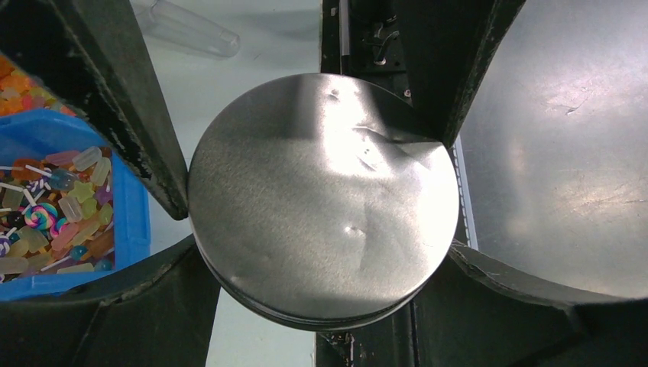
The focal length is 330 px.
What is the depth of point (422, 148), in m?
0.103
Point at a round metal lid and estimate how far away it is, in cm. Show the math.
Location: (325, 198)
Opposite edges: (238, 98), (403, 304)
Size in pixels = sqrt((403 - 238)**2 + (304 - 98)**2) = 264 px
True size ~ 7.9 cm
Distance = focal length * true size / size in pixels = 330 * 7.9 / 264 = 9.9 cm
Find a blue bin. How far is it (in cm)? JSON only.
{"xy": [41, 133], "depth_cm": 28.4}
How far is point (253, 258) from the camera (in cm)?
8.7
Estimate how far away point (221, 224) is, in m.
0.090
